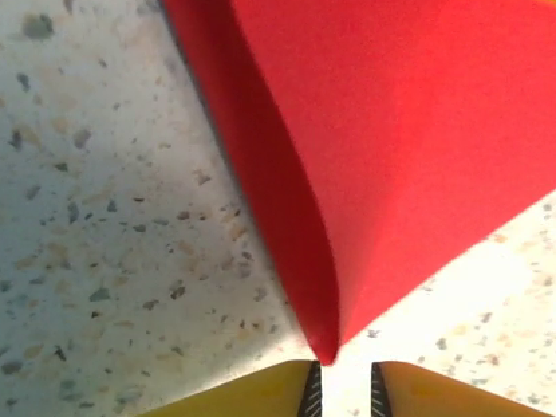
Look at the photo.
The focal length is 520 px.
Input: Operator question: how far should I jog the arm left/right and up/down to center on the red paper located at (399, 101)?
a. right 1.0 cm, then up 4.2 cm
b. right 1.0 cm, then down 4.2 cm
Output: a
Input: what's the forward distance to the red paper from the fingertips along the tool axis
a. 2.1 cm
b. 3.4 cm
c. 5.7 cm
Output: b
